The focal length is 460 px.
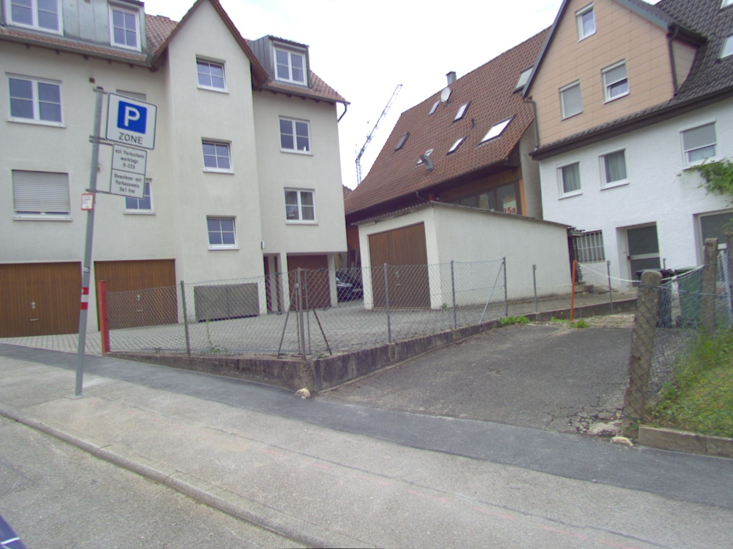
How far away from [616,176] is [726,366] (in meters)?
12.2

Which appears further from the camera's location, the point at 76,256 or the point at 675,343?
the point at 76,256

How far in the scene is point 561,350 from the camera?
588 cm

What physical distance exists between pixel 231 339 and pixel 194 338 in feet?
4.15

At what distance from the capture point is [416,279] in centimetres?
1163

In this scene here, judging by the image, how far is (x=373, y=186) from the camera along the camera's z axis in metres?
26.3

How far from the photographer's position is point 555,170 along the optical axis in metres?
16.6

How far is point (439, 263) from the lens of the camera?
10.9 metres

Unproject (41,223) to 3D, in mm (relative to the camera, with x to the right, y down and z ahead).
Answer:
(-9480, -1450, 12713)

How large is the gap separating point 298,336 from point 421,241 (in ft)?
15.9

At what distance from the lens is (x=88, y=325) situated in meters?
13.3

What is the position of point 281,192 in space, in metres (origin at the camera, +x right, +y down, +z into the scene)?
(-3.28, -3.06, 17.43)

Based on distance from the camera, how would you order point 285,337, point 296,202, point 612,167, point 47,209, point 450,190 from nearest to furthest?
1. point 285,337
2. point 47,209
3. point 612,167
4. point 296,202
5. point 450,190

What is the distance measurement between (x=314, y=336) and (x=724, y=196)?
11.8 metres

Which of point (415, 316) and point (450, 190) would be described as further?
point (450, 190)

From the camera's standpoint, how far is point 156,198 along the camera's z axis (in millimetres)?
14690

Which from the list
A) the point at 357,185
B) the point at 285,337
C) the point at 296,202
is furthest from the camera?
the point at 357,185

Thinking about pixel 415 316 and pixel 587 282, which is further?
pixel 587 282

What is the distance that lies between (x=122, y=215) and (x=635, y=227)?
16.1m

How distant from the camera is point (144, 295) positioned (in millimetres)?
14419

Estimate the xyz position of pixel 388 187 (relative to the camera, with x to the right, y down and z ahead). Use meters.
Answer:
(1.12, -4.43, 24.02)

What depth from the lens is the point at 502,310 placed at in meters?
8.79

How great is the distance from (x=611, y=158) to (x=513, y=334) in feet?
36.1
